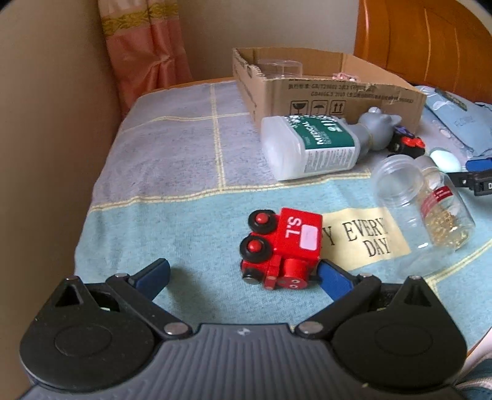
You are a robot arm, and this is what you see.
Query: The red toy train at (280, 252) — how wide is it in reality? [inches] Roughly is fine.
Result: 2
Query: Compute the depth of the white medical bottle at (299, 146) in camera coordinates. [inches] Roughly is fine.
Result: 7
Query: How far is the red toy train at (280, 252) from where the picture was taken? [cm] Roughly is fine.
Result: 13
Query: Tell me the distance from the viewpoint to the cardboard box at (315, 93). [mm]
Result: 209
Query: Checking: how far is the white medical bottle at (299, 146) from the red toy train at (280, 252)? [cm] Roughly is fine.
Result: 10
